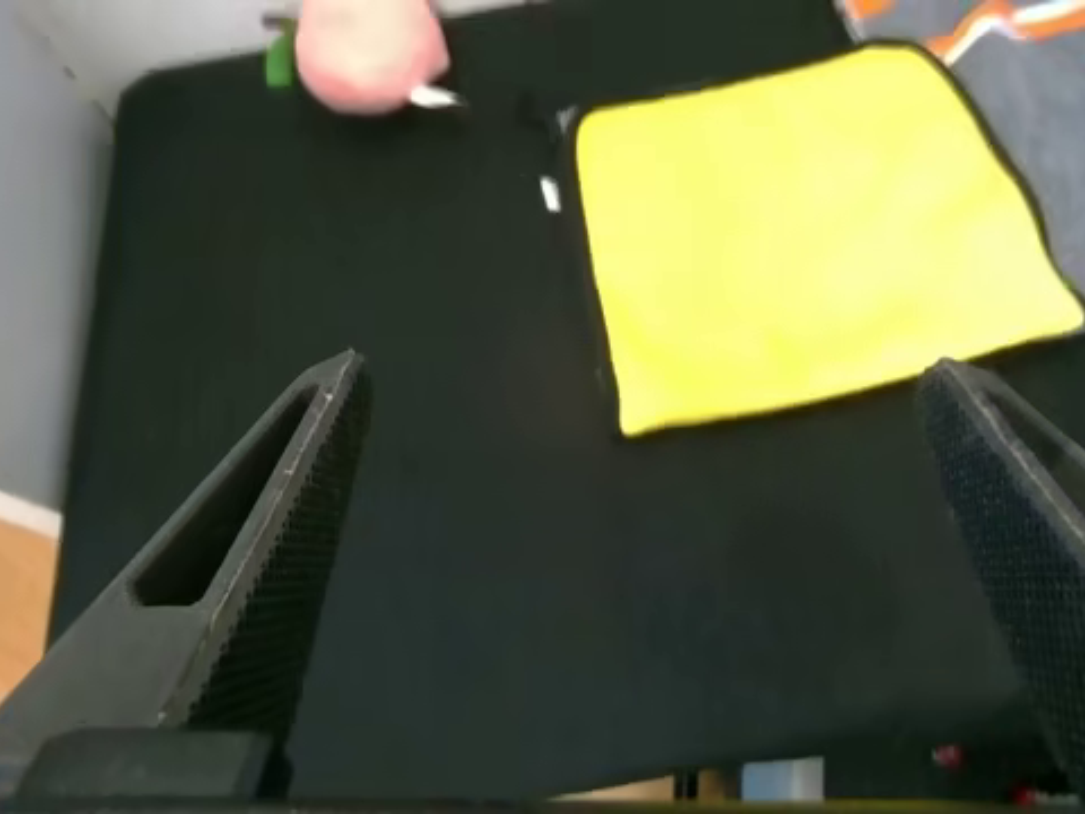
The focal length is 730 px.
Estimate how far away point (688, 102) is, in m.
0.56
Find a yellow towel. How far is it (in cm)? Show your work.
Location: (821, 256)
Edge pixels: (596, 281), (1014, 183)
Size in the image = sqrt((1014 - 596)^2 + (281 - 183)^2) = 429 px
True size ≈ 28.7 cm
Distance from the camera = focal length * true size / size in the image = 730 * 28.7 / 429 = 48.8 cm
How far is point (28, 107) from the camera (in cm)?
53.9
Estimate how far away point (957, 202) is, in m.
0.48
